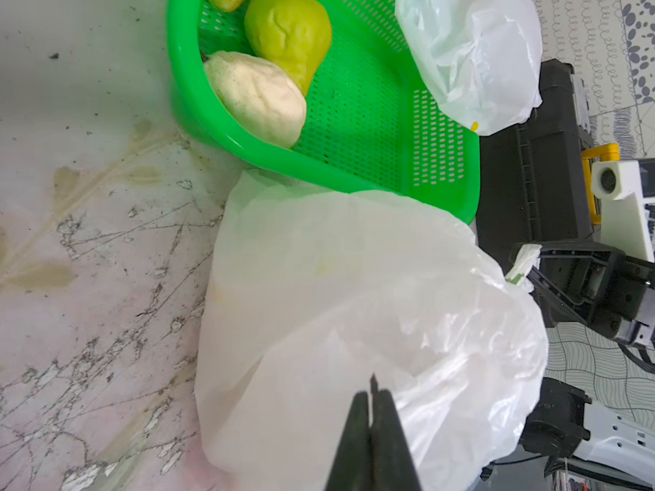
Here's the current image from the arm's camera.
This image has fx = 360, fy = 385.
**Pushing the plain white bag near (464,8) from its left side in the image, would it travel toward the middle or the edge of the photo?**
The edge

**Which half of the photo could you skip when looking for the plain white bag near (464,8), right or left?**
Left

